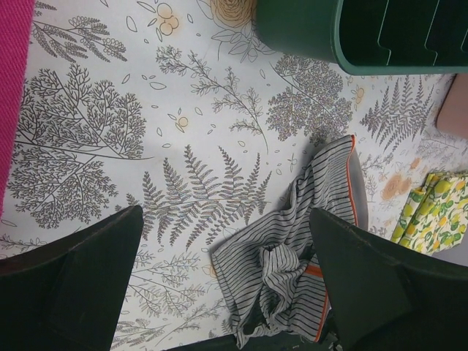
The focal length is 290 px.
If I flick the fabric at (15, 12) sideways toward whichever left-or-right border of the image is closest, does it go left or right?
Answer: Left.
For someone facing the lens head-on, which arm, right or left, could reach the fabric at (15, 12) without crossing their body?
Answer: Right.
